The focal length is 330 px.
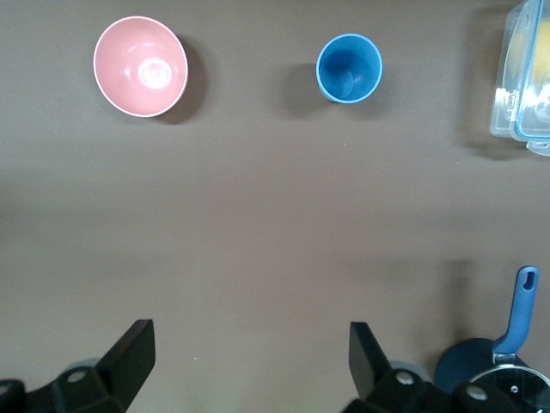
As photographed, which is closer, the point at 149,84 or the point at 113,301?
the point at 149,84

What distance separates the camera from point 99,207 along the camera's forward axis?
0.568m

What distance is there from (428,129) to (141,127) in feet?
1.523

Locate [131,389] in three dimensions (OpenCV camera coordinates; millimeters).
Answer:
(-56, 69, 126)

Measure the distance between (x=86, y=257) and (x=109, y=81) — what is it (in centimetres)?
30.7

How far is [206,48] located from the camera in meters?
0.513

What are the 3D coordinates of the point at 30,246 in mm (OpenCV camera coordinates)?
(-439, 69, 586)

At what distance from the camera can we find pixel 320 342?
0.611m

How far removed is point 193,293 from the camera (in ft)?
1.958

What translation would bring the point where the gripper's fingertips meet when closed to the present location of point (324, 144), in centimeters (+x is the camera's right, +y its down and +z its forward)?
(8.7, -16.3, 37.5)

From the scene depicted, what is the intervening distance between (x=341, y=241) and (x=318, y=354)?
0.223 m

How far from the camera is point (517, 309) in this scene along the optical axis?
49.2cm

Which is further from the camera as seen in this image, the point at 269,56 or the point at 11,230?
the point at 11,230

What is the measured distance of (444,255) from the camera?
0.573 metres

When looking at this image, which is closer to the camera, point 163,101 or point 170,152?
point 163,101

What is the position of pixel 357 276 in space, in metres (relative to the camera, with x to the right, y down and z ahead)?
(0.142, 0.121, 0.583)

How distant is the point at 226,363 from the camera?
0.624m

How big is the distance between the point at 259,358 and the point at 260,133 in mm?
409

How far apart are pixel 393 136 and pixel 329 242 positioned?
20.3 cm

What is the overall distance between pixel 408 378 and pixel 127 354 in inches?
3.86

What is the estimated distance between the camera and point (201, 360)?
0.624 m

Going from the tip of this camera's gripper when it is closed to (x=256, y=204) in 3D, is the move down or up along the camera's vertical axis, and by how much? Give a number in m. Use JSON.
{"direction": "up", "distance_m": 0.066}

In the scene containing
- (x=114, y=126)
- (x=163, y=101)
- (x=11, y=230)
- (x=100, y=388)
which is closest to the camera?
(x=100, y=388)

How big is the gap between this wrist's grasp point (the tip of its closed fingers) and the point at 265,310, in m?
0.454

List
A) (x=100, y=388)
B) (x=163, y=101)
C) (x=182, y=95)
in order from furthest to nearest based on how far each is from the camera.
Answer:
1. (x=163, y=101)
2. (x=182, y=95)
3. (x=100, y=388)

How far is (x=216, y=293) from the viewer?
0.596 metres

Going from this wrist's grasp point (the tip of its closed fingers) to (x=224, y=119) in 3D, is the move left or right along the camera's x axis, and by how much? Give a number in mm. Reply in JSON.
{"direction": "left", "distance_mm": 73}
